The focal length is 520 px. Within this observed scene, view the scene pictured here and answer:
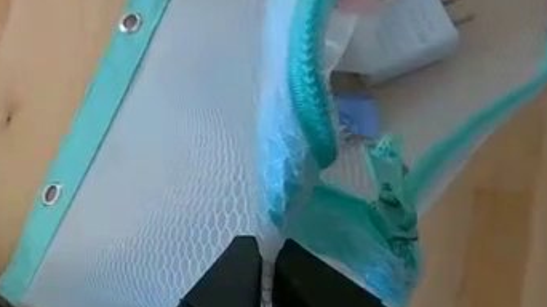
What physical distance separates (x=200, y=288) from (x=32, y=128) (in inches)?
9.95

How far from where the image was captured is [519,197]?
269 mm

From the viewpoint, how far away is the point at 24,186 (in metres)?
0.284

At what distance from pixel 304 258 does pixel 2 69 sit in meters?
0.277

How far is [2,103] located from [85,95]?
0.057m

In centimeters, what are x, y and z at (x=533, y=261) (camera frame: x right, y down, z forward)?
(12.4, 5.2, 26.2)

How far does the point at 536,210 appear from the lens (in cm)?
26.7

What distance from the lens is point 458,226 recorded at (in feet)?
0.878

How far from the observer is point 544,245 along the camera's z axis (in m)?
0.264

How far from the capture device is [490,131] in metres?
0.275

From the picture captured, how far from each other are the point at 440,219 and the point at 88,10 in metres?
0.232

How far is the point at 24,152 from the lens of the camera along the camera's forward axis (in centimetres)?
28.8

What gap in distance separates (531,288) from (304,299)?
0.727ft

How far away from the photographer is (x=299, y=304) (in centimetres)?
7.9

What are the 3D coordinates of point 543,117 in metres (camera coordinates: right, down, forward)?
(0.135, -0.018, 0.277)

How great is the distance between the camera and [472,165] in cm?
27.3

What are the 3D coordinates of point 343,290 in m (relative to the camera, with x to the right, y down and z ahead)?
(0.010, 0.021, 0.080)

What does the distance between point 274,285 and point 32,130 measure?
0.247m
